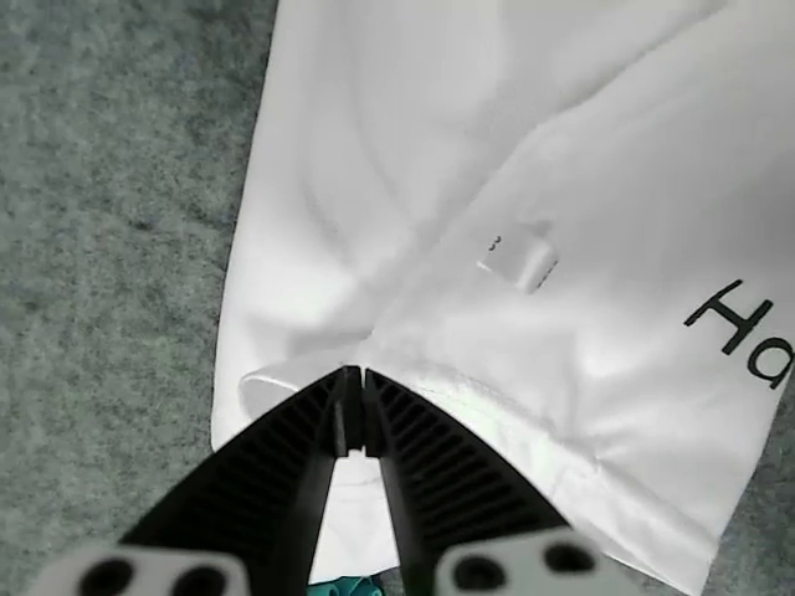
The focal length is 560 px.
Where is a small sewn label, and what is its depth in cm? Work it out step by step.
Pixel: (519, 255)
Endpoints: (495, 239), (548, 274)
Size in the image = sqrt((548 - 495)^2 + (274 - 239)^2) = 64 px
Physical size ≈ 1.8 cm
Depth = focal length * physical size / size in the image = 560 * 1.8 / 64 = 15.8 cm
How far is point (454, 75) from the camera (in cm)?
15.2
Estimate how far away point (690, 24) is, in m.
0.142
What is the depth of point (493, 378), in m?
0.161
